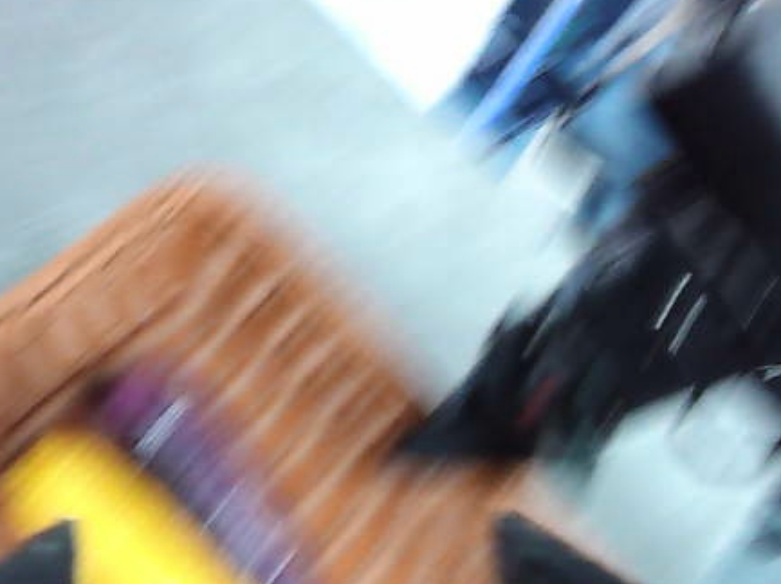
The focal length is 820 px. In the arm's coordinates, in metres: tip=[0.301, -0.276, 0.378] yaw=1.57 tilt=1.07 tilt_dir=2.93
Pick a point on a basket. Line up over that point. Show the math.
Basket: pixel (240, 323)
Where the gripper would land: below the image
Error right in the image ≈ 0.062 m
Error up in the image ≈ 0.277 m
Image right, in the arm's axes = (cos(yaw), sin(yaw)) = (cos(1.57), sin(1.57)) = (0.001, 1.000)
Image up, in the arm's axes = (-sin(yaw), cos(yaw)) = (-1.000, 0.001)
Move = error right × image right + error up × image up = 0.062 × (0.001, 1.000) + 0.277 × (-1.000, 0.001) = (-0.277, 0.062) m
New position = tip + move = (0.301, -0.276) + (-0.277, 0.062) = (0.024, -0.214) m
Distance to move = √((-0.277)² + 0.062²) = 0.284 m
Lined up to begin with (within 0.02 m)? 0.284 ≥ 0.02, so no
